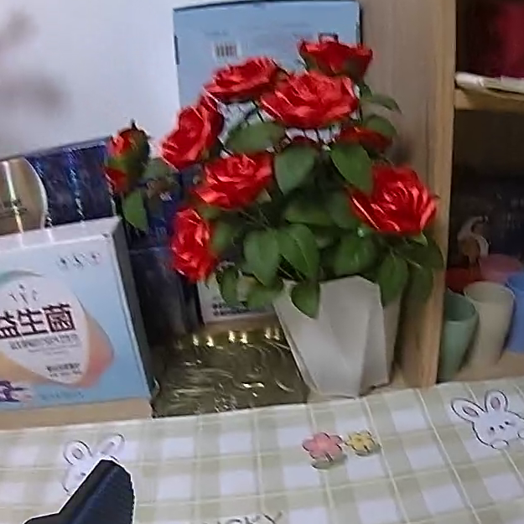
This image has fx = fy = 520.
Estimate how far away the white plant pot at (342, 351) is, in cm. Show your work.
True size ≈ 13.1 cm
Edge pixels: (292, 351), (397, 326)
Size in pixels = √((397 - 292)² + (351 - 326)²) = 108 px
Depth = focal length × true size / size in pixels = 520 × 13.1 / 108 = 63.1 cm
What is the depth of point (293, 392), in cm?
66.8
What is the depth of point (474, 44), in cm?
70.3
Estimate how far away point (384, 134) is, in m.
0.450
